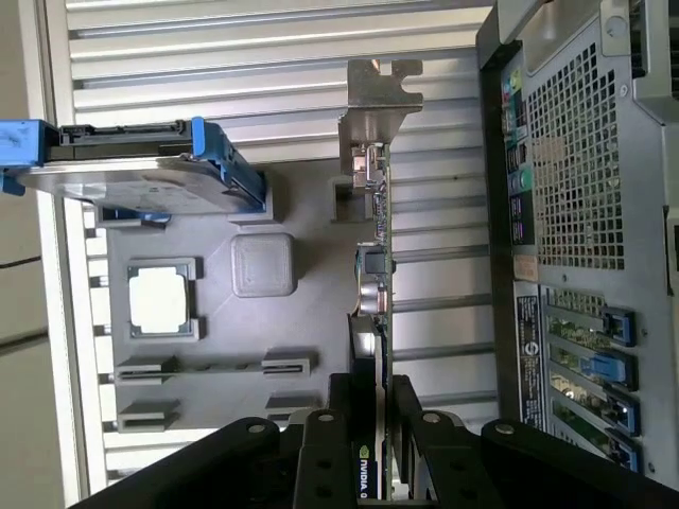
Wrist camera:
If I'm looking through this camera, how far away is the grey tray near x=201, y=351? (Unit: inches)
12.9 inches
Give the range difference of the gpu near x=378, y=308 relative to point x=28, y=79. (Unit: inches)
-6.8 inches
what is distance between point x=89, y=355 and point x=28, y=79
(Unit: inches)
9.0 inches
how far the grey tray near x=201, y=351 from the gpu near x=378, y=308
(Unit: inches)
8.5 inches
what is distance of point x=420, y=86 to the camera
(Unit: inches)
13.0 inches
